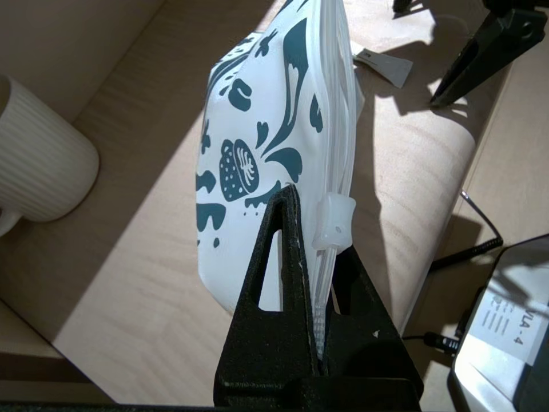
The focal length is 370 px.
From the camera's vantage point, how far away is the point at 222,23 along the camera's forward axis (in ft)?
1.25

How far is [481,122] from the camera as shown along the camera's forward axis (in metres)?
0.27

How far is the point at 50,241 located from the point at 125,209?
74mm

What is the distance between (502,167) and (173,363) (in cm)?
100.6

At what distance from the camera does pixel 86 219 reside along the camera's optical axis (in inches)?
12.43

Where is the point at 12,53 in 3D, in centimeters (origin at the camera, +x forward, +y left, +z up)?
(32.4, 22.9, 13.4)

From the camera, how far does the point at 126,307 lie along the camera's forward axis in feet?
0.87

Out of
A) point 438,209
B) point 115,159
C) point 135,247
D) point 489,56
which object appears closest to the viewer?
point 489,56

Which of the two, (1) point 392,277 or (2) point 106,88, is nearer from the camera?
(1) point 392,277

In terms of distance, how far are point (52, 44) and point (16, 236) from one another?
182 mm

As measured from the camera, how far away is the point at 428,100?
0.27 meters

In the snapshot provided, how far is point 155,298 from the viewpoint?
26.1 centimetres

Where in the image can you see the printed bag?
[265,149]

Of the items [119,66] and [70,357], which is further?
[119,66]

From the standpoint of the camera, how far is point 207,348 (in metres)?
0.23

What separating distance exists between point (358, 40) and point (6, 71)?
1.004 feet

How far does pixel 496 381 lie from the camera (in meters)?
0.58

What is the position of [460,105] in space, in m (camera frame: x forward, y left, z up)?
(0.266, -0.130, 0.070)
